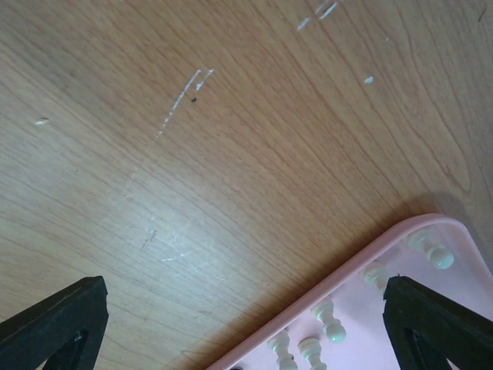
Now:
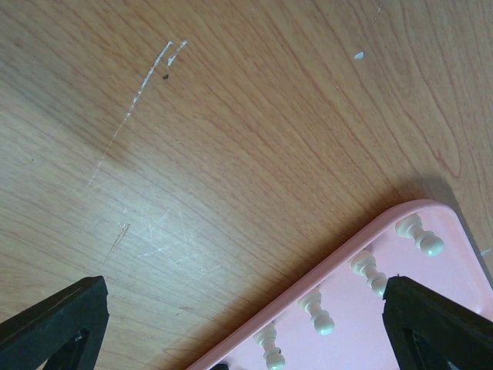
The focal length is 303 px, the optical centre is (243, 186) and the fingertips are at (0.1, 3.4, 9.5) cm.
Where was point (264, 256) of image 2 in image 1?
[279, 264]
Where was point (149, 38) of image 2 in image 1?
[181, 68]
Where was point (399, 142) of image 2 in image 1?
[408, 159]
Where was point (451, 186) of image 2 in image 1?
[462, 201]
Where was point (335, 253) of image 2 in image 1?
[347, 264]
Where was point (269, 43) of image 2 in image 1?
[286, 70]
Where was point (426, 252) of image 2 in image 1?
[436, 264]
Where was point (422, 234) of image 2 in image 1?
[432, 247]
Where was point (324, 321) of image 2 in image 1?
[336, 330]
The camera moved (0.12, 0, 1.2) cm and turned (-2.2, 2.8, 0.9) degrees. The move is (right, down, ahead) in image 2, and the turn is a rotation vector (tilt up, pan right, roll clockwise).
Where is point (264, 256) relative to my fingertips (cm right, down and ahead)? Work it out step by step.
Match in image 1: (279, 264)
Lens distortion: small
With the camera's turn undone = (279, 264) rotated by (2.2, -2.8, -0.9) degrees = (265, 251)
Disparity in y = 251 − 256 = -5 px, too small to triangulate
Estimated depth ≈ 16.8 cm
Right of the camera = (x − centre x) × depth ÷ focal length = (264 − 243) × 16.8 ÷ 303 = 1.2 cm
Down from the camera = (y − centre y) × depth ÷ focal length = (256 − 186) × 16.8 ÷ 303 = 3.9 cm
From the fingertips = (right, down, depth) − fingertips = (1.2, 3.9, 16.8) − (0.1, 3.4, 9.5) = (1.1, 0.5, 7.3) cm
Between the fingers? no
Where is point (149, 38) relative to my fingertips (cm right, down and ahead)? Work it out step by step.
Match in image 1: (181, 68)
Lens distortion: small
With the camera's turn undone = (181, 68) rotated by (2.2, -2.8, -0.9) degrees = (162, 54)
Disparity in y = 54 − 38 = 16 px
Pixels from centre = 54 − 186 = -132 px
Depth = (focal length × move down − pixels from centre × move ahead) ÷ disparity = (303 × 0 − (-132) × 1.2) ÷ 16 = (0 − (-158.4)) ÷ 16 = 158.4 ÷ 16 = 9.9 cm
Right of the camera = (x − centre x) × depth ÷ focal length = (149 − 243) × 9.9 ÷ 303 = -3.1 cm
Down from the camera = (y − centre y) × depth ÷ focal length = (38 − 186) × 9.9 ÷ 303 = -4.8 cm
From the fingertips = (right, down, depth) − fingertips = (-3.1, -4.8, 9.9) − (0.1, 3.4, 9.5) = (-3.2, -8.2, 0.4) cm
Between the fingers? no
